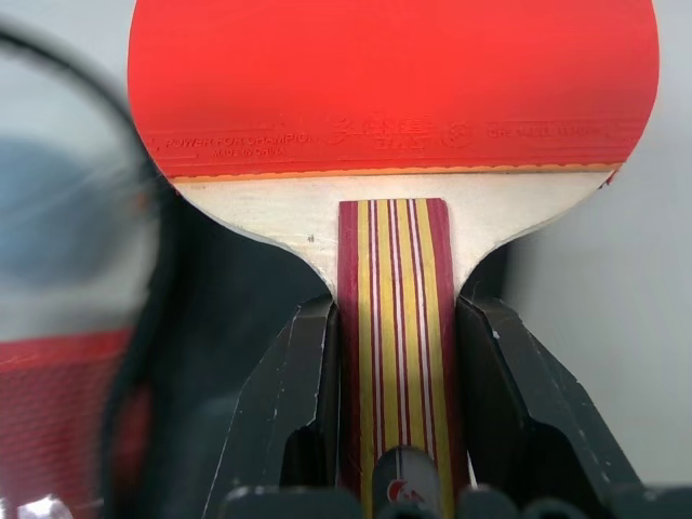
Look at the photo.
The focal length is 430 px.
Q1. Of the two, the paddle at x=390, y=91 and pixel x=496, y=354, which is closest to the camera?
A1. Pixel x=496, y=354 is in front.

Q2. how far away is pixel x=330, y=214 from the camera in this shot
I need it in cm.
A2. 9.9 centimetres from the camera.

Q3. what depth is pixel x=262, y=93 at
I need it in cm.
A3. I'd say 10.1 centimetres.

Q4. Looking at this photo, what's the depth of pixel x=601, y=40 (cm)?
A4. Pixel x=601, y=40 sits about 9.7 centimetres away.

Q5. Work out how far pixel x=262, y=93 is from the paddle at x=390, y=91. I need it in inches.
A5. Estimated: 1.2 inches.

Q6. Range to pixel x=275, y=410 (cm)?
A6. Estimated at 6.1 centimetres.

